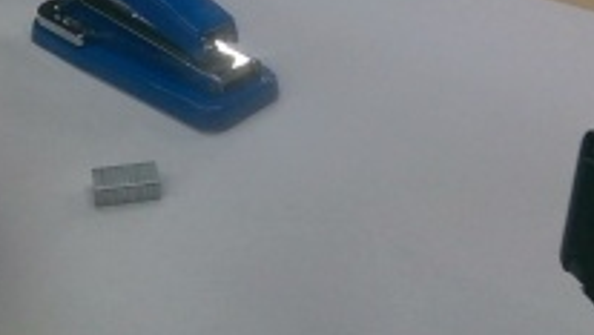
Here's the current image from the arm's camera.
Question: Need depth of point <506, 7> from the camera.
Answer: 15.5 in.

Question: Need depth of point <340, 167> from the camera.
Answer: 9.8 in.

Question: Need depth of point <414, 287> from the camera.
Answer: 8.1 in.

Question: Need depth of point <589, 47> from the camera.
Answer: 14.0 in.

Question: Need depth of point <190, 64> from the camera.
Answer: 10.5 in.

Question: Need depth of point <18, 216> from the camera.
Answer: 8.2 in.

